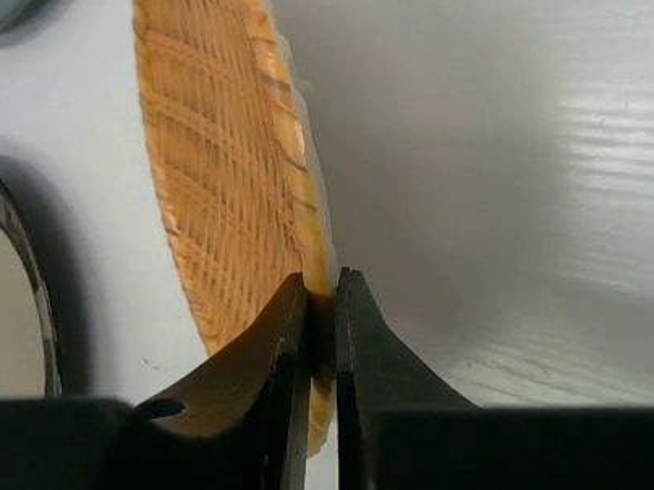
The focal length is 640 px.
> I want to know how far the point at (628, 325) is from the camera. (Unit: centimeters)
17.5 cm
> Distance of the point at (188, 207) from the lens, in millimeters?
224 mm
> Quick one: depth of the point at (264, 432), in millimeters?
85 mm
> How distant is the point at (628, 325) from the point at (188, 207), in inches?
5.7 in
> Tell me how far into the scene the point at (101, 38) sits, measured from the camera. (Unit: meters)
0.302 m
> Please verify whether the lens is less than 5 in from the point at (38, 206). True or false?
false
